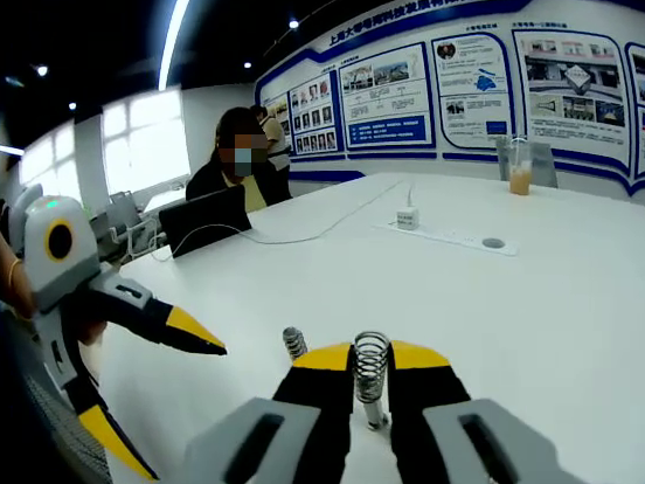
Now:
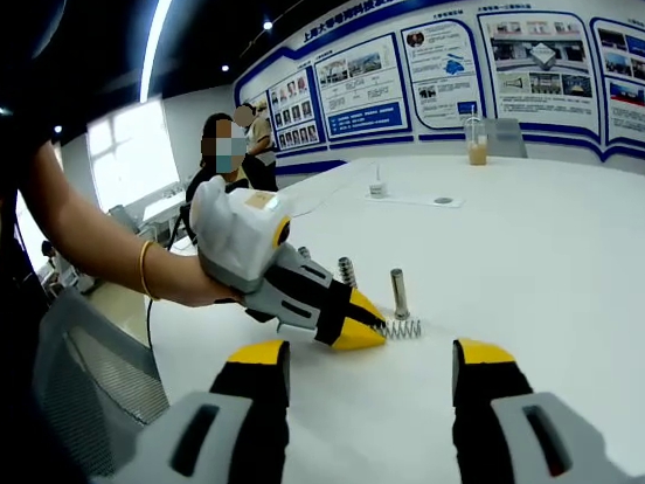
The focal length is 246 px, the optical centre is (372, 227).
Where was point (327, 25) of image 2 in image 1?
[355, 29]
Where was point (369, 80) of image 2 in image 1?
[395, 89]
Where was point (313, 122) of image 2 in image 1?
[333, 128]
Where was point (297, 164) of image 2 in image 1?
[312, 170]
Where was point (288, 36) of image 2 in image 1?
[314, 38]
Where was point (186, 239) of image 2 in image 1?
[166, 249]
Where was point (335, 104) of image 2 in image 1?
[358, 112]
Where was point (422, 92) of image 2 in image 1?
[449, 108]
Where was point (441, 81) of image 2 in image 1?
[470, 97]
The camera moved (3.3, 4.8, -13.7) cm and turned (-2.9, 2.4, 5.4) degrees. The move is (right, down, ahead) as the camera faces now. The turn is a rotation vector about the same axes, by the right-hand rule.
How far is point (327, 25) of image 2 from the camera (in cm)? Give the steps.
Same point in image 1: (355, 29)
Lens distortion: too large to triangulate
Depth: about 217.1 cm
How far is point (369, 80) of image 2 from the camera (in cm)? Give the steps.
Same point in image 1: (395, 89)
Lens distortion: too large to triangulate
Depth: about 227.2 cm
